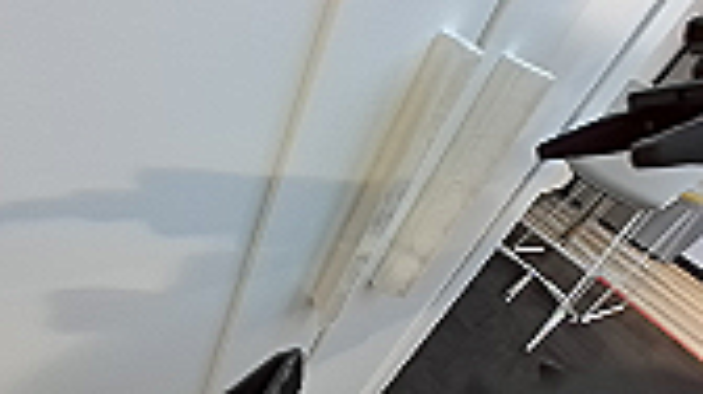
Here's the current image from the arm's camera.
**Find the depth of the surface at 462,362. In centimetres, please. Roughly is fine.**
149 centimetres

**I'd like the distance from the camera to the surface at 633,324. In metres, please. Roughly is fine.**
2.11 metres

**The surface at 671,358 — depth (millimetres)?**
1966 millimetres

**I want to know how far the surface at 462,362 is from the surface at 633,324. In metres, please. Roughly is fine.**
1.33 metres

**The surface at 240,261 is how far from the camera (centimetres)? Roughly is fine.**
21 centimetres

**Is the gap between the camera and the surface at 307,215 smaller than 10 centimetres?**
No

